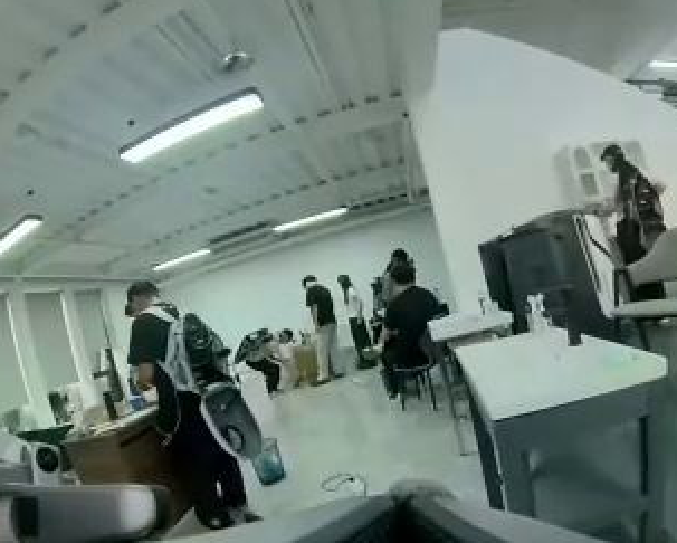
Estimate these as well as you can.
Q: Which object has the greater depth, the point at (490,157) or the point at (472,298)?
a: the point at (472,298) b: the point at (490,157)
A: b
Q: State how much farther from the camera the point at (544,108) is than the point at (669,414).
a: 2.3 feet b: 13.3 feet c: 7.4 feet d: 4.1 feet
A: c
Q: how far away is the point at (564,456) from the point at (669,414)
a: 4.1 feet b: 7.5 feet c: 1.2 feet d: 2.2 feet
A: d
